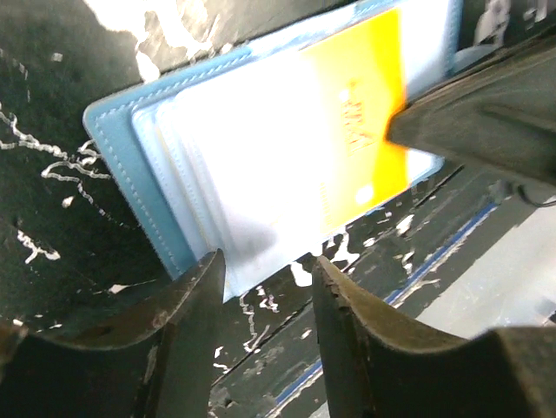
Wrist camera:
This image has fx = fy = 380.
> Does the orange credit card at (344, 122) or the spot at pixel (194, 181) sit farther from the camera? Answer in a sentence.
Of the two, the orange credit card at (344, 122) and the spot at pixel (194, 181), the farther is the orange credit card at (344, 122).
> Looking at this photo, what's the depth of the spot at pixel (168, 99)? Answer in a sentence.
Seen from the camera, the spot at pixel (168, 99) lies at a depth of 11.7cm.
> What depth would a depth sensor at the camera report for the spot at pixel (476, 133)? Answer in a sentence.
The depth at the spot at pixel (476, 133) is 15.3cm.
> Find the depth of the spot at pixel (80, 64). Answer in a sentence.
The spot at pixel (80, 64) lies at roughly 10.4cm from the camera.
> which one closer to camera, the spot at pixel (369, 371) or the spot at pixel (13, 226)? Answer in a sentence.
Out of the spot at pixel (369, 371) and the spot at pixel (13, 226), closest to the camera is the spot at pixel (369, 371).
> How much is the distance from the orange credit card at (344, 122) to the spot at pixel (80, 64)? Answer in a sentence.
The orange credit card at (344, 122) and the spot at pixel (80, 64) sit about 9.6cm from each other.
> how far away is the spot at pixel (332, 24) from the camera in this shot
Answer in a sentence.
The range from the camera to the spot at pixel (332, 24) is 13.4cm.
